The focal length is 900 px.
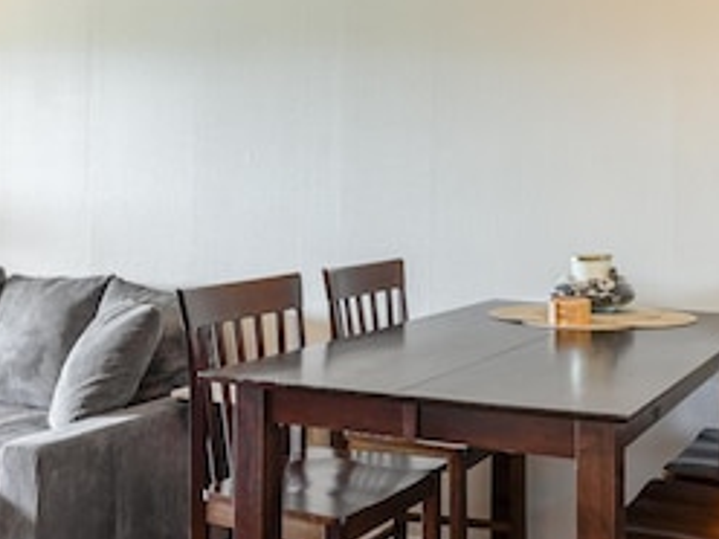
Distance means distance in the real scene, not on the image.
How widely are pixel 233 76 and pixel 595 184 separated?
58.6 inches

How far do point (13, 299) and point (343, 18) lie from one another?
1661 millimetres

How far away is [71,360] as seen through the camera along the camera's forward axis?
318cm

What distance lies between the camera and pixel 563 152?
277cm

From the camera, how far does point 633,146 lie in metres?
2.63

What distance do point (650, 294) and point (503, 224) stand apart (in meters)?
0.54

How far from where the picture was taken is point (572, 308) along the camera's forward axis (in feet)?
7.74

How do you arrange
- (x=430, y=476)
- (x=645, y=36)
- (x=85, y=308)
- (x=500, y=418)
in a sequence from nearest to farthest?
(x=500, y=418)
(x=430, y=476)
(x=645, y=36)
(x=85, y=308)

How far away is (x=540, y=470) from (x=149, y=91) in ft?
6.86

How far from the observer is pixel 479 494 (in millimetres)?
3032

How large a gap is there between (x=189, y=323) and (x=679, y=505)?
1.12m

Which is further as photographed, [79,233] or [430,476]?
[79,233]

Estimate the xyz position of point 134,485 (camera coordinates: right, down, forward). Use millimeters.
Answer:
(-634, 638, 2969)

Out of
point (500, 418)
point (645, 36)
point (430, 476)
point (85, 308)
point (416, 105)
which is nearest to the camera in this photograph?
point (500, 418)

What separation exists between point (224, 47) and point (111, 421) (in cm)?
141

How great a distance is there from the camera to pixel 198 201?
3.63 meters

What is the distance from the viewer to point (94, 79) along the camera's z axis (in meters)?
3.88

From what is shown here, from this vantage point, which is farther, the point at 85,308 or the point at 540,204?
the point at 85,308

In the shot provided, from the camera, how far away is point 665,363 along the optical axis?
1.83 meters

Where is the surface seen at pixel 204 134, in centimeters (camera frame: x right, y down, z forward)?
(-55, -51, 360)

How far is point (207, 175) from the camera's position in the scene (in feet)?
11.8

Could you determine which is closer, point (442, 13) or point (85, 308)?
point (442, 13)

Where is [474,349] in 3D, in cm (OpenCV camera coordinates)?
(27, 18, 209)
